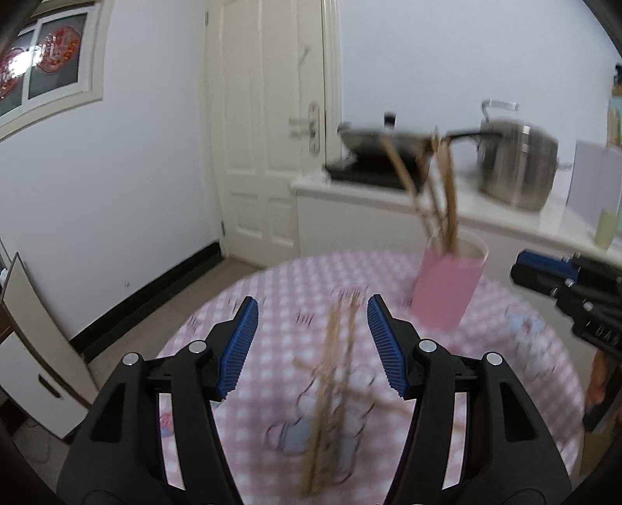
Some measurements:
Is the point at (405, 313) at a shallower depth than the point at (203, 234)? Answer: yep
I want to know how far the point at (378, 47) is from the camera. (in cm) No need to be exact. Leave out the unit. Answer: 72
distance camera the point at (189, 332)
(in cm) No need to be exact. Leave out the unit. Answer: 27
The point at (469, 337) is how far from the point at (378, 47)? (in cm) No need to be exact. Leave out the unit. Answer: 103
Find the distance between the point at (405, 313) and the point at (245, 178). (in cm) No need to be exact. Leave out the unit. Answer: 127
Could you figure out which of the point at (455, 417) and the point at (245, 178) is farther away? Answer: point at (245, 178)
